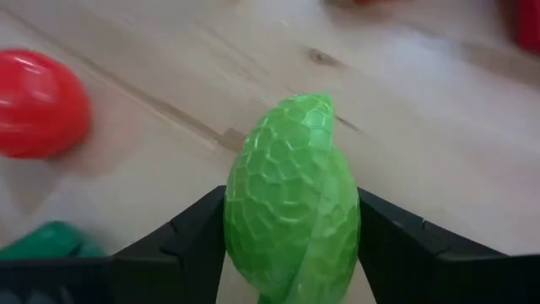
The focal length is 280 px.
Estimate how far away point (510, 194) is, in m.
0.12
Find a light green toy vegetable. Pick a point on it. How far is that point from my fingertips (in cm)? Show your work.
Where the fingertips would meet: pixel (295, 198), depth ≈ 10.9 cm
Light green toy vegetable: pixel (293, 214), depth ≈ 7.4 cm
Forward = object depth - fingertip depth = 7.4 - 10.9 = -3.5 cm
Right of the fingertips ≈ -0.4 cm
Down from the fingertips ≈ -0.2 cm
Distance = sqrt(forward^2 + right^2 + down^2) = sqrt((-3.5)^2 + (-0.4)^2 + (-0.2)^2) = 3.5 cm
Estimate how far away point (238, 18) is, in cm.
17.2
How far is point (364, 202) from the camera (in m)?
0.09
